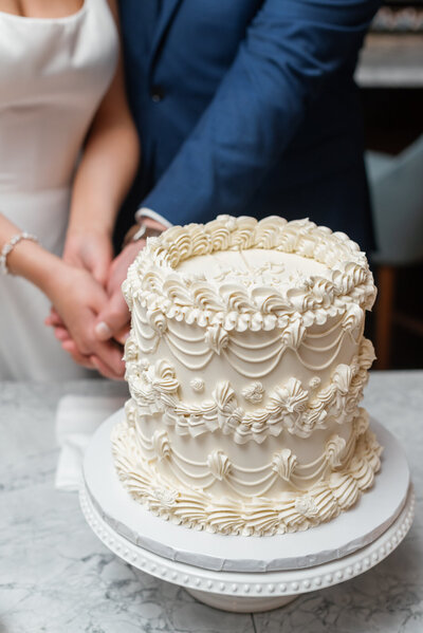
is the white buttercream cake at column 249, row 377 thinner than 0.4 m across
yep
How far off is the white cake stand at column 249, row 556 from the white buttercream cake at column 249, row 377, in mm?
156 mm
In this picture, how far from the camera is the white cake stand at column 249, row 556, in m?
1.016 m
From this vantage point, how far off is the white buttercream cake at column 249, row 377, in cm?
102.2 cm
